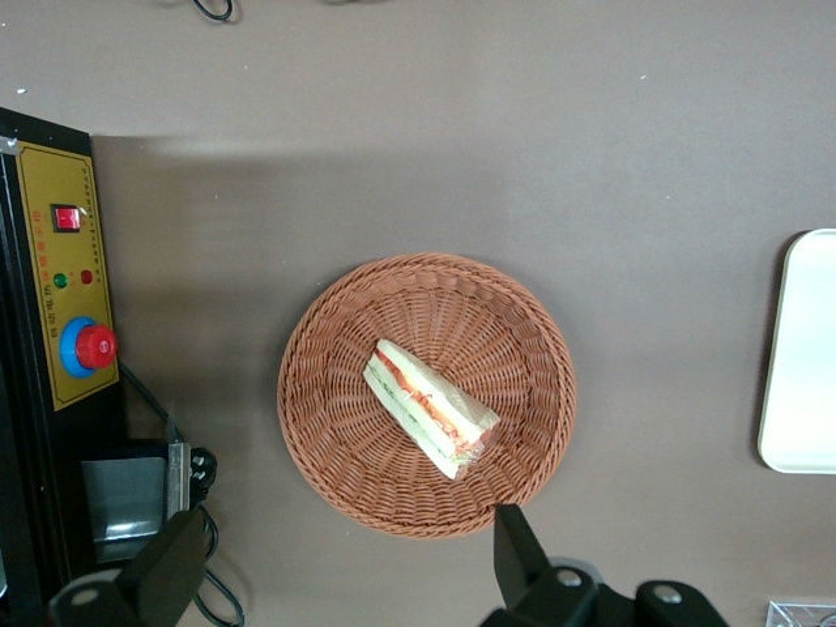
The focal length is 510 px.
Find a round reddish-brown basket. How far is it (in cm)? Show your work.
Location: (340, 470)
Endpoints: (277, 396), (575, 396)
Span in pixels = 575 - 277 = 298 px
True span ≈ 29.1 cm
Depth = focal length * true span / span in pixels = 510 * 29.1 / 298 = 49.8 cm
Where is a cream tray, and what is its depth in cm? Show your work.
Location: (803, 353)
Endpoints: (796, 238), (796, 473)
Span in pixels = 473 - 238 = 235 px
True span ≈ 26.0 cm
Depth = focal length * true span / span in pixels = 510 * 26.0 / 235 = 56.4 cm
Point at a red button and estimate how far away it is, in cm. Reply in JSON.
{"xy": [81, 346], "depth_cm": 45.5}
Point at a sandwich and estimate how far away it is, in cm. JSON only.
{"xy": [430, 408], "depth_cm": 45.1}
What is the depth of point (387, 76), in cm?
49.6
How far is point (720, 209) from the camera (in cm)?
51.5
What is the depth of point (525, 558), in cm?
11.5
